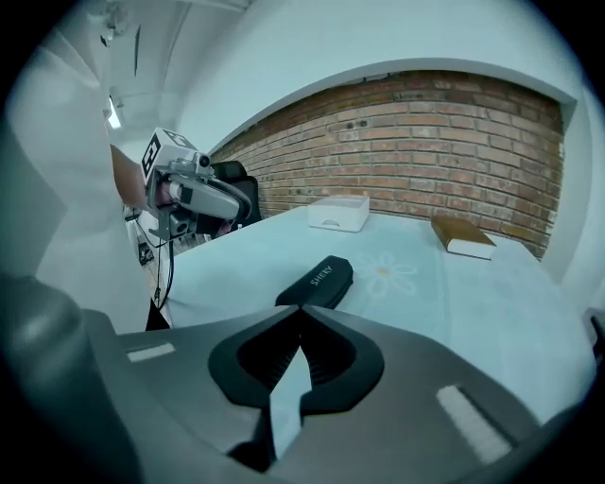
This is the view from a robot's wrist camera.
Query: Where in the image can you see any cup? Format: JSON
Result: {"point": null}
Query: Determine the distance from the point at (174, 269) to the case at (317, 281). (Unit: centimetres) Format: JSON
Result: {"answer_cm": 45}
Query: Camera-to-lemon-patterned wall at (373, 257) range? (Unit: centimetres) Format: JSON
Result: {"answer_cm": null}
